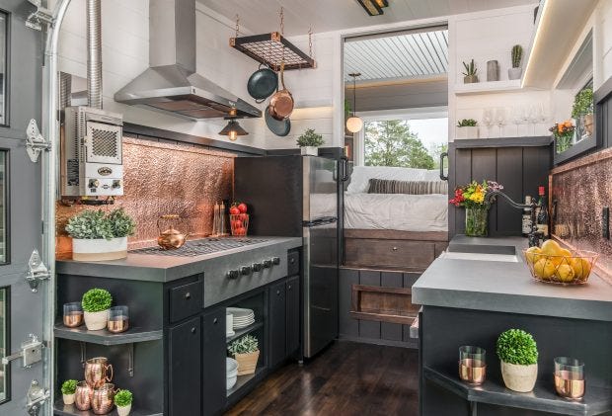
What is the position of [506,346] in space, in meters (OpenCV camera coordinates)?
(0.61, 0.42, 1.48)

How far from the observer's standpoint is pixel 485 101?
405 centimetres

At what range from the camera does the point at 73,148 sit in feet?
8.06

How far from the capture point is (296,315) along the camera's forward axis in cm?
376

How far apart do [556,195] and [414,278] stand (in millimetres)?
1369

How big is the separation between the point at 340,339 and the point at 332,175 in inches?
58.6

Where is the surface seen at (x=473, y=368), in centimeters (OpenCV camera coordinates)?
(52, 50, 152)

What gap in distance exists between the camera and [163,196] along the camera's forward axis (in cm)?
338

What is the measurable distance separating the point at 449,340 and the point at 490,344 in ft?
0.43

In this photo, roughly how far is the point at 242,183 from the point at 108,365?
6.55 feet

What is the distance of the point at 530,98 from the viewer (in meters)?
3.91

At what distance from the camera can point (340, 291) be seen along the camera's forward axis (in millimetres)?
4457

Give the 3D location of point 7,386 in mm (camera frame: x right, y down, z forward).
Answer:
(-1321, 790, 2164)

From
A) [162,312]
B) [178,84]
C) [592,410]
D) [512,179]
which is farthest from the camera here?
[512,179]

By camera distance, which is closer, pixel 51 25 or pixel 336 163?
pixel 51 25

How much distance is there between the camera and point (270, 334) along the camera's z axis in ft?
11.1

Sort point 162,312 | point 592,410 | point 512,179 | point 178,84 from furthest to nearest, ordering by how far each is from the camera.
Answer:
1. point 512,179
2. point 178,84
3. point 162,312
4. point 592,410

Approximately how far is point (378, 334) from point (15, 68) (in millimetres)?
3363

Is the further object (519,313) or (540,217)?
(540,217)

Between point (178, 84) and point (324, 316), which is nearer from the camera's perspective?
point (178, 84)

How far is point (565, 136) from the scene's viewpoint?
2.92 m

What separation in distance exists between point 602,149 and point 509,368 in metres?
1.08

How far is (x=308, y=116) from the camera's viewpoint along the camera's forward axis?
467 cm
